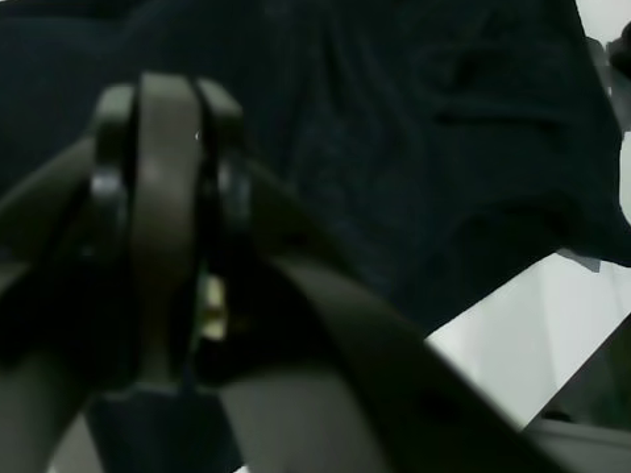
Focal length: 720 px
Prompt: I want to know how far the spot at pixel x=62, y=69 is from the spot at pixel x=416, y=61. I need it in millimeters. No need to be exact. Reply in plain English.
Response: That's roughly 210 millimeters.

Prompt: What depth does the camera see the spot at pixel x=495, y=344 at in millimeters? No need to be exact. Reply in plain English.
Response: Roughly 418 millimeters.

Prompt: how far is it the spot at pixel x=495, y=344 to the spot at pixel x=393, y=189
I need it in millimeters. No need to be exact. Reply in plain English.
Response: roughly 116 millimeters

